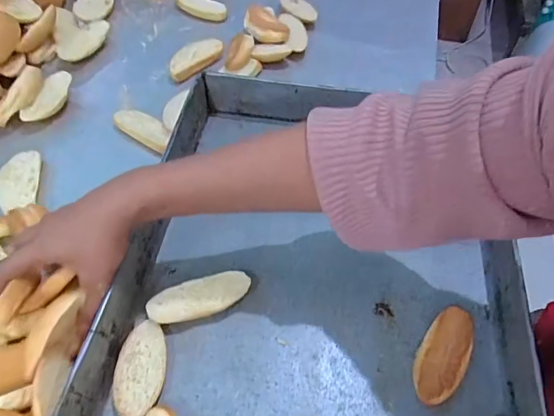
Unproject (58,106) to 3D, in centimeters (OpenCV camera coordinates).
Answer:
(-28.0, -13.1, 60.0)

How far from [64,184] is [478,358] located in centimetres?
50.6

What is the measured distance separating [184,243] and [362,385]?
0.23 meters

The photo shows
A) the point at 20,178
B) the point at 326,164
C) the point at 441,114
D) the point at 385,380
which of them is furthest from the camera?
the point at 20,178

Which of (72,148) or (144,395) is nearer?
(144,395)

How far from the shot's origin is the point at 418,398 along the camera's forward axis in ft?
1.31

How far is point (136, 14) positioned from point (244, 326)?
0.59 metres

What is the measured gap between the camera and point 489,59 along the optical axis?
163.1 cm

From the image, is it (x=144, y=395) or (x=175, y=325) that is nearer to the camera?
(x=144, y=395)

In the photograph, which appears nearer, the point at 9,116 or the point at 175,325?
the point at 175,325

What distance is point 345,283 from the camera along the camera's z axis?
1.548 feet

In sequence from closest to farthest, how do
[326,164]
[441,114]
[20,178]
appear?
1. [441,114]
2. [326,164]
3. [20,178]

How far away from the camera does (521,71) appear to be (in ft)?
0.92

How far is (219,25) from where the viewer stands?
28.90 inches

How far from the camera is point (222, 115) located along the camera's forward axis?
62.3cm

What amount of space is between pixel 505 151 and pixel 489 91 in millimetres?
40

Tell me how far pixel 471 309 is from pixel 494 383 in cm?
7.4

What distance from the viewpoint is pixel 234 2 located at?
78.0 cm

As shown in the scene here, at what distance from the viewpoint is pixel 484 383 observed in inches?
16.19

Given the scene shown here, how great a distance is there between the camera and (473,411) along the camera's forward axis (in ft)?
1.32

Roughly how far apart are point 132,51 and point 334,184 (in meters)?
0.51

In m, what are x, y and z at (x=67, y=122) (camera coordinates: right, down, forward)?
(-0.275, -0.113, 0.616)

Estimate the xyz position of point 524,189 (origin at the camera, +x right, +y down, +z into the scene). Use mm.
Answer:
(157, -11, 284)
